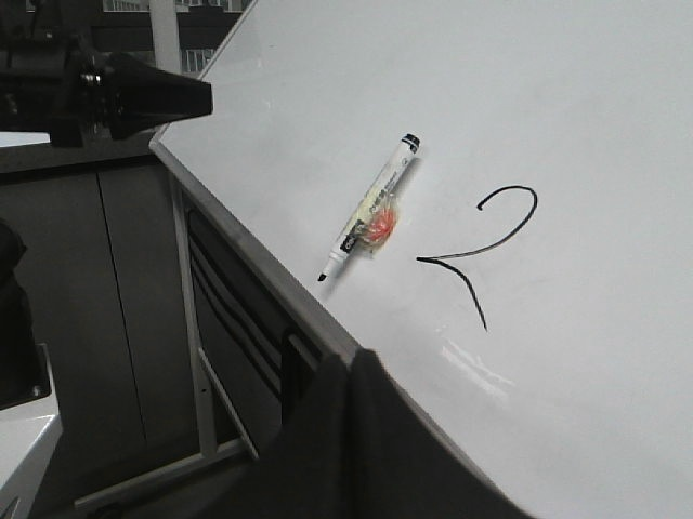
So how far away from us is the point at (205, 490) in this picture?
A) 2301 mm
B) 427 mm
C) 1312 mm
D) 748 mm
C) 1312 mm
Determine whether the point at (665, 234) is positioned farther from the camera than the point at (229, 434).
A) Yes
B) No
B) No
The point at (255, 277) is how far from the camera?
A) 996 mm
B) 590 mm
B) 590 mm
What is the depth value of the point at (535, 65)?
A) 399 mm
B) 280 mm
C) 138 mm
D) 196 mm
A) 399 mm
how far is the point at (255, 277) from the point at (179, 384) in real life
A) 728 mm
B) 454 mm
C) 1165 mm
A) 728 mm
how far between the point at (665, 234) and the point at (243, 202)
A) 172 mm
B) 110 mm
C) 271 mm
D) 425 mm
D) 425 mm
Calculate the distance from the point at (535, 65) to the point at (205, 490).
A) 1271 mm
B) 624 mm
A) 1271 mm
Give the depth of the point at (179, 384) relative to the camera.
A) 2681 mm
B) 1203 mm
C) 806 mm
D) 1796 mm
B) 1203 mm
